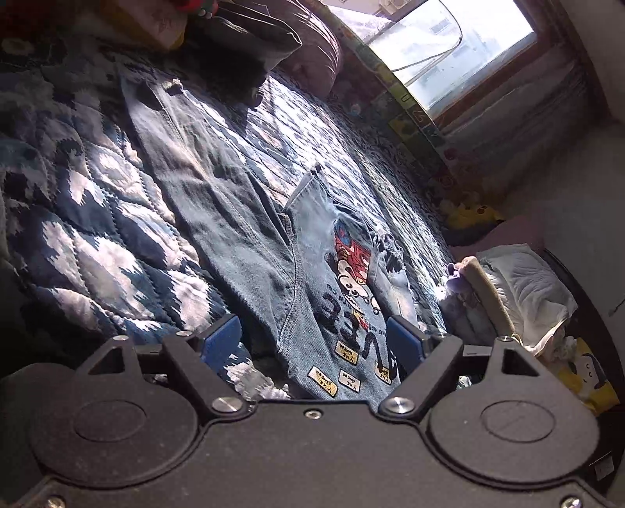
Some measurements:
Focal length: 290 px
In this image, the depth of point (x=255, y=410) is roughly 2.2 inches.
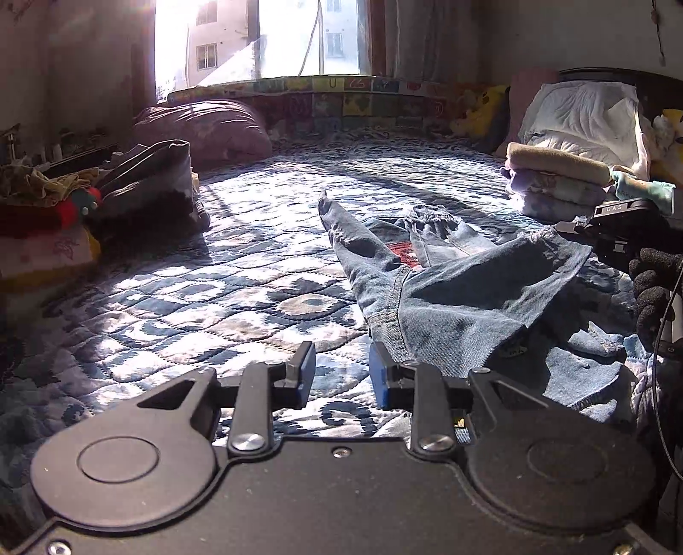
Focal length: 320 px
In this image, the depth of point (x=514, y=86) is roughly 49.0 inches.
